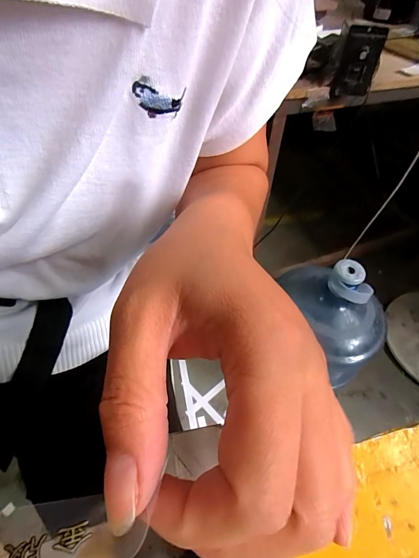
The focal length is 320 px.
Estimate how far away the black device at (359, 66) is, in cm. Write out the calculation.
Edge pixels: (370, 25), (347, 97)
Actual size ≈ 12.4 cm
Apparent size = √((370 − 347)² + (97 − 25)²) = 76 px
Distance from the camera = focal length × actual size ÷ apparent size = 320 × 12.4 ÷ 76 = 52.2 cm
